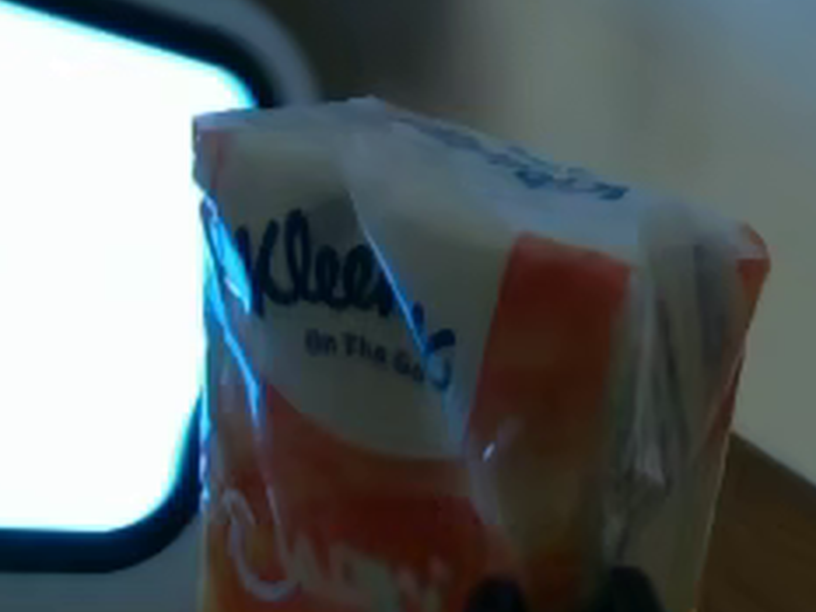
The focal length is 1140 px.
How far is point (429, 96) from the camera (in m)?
0.261
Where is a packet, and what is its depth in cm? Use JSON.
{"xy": [478, 309], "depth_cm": 9.5}
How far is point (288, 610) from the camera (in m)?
0.114
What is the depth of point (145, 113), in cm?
17.8
